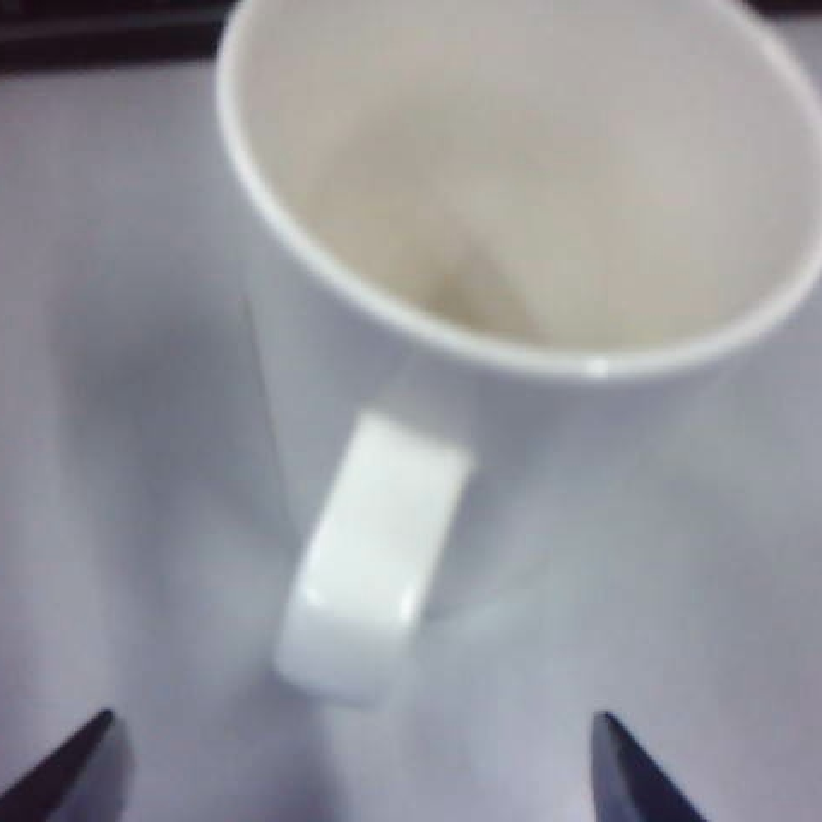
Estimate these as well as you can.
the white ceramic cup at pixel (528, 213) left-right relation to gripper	Right
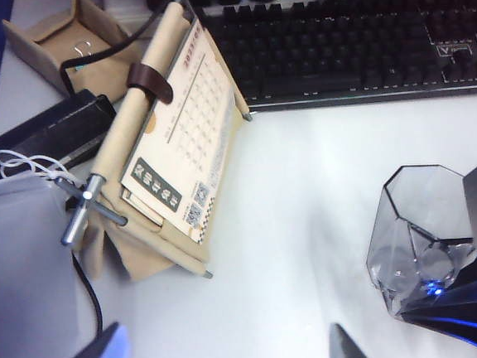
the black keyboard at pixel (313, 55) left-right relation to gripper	Right
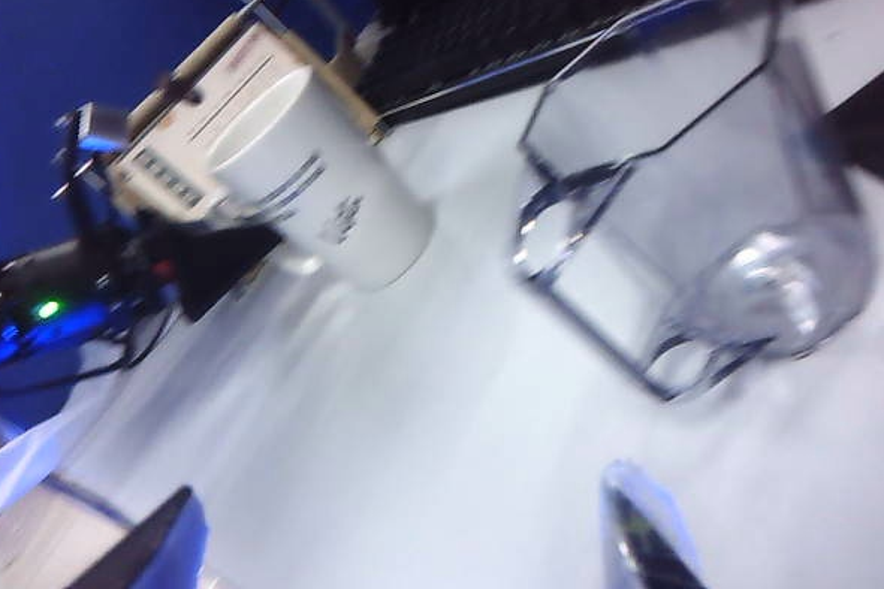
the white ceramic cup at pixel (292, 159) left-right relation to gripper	Left
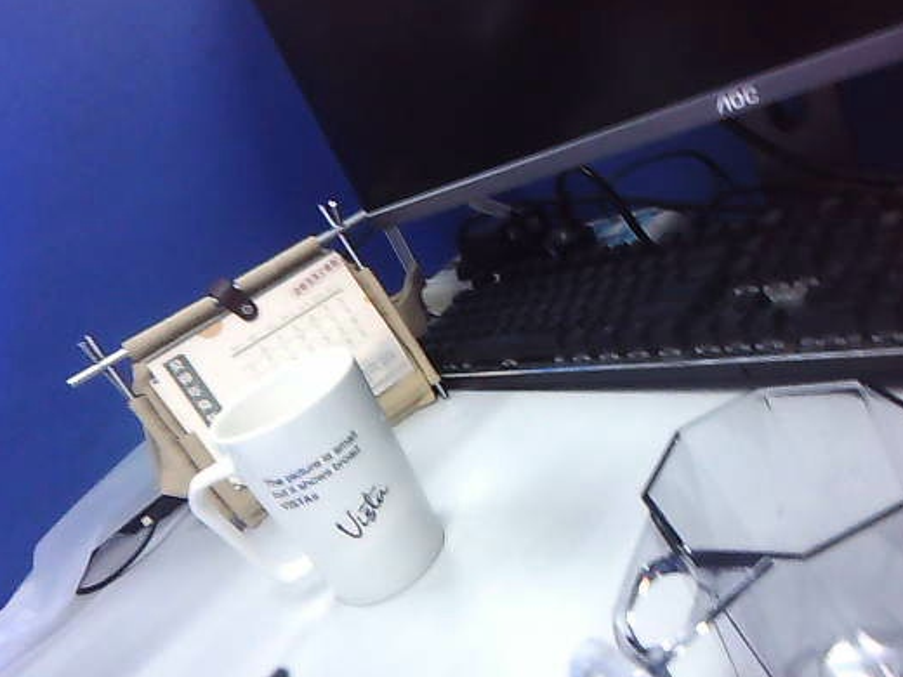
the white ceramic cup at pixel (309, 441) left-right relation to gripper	Left
